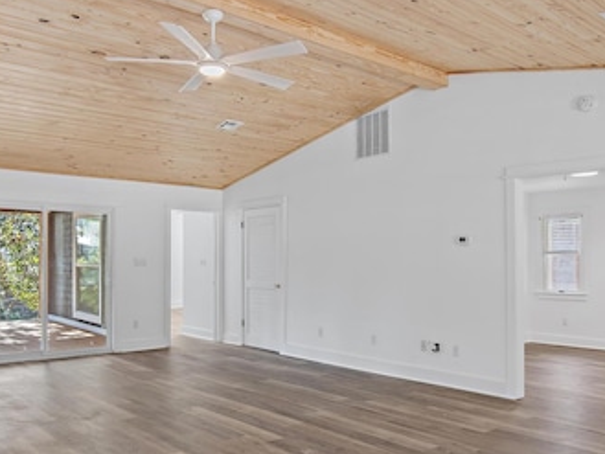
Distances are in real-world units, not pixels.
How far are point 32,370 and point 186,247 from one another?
13.0 ft

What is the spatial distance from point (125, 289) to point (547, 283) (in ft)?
21.0

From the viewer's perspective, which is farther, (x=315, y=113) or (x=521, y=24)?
(x=315, y=113)

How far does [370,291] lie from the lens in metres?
6.85

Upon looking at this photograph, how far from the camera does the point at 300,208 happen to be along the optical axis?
7.88 m

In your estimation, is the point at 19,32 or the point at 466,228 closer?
the point at 19,32

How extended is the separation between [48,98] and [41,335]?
346 cm

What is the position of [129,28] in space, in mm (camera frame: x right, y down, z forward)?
(-1302, -1487, 4597)

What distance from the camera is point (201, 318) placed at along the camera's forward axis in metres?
9.88

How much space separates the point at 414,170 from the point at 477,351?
2.01m

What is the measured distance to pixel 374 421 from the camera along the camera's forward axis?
471cm

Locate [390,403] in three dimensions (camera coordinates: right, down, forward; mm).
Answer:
(797, 1599, 5309)

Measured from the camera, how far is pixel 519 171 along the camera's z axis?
555 cm

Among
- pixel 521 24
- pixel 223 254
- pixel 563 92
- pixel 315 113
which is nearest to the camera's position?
pixel 521 24

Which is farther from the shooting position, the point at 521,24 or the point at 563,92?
the point at 563,92

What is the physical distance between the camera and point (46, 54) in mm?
4869

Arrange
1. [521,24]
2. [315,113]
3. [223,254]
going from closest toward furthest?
[521,24], [315,113], [223,254]

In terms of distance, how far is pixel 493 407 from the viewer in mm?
5156

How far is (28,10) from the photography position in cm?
423

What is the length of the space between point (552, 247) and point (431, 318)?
4096 millimetres

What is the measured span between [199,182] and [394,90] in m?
3.63

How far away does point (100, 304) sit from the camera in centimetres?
846

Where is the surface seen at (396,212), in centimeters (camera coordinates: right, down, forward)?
(104, -15, 662)
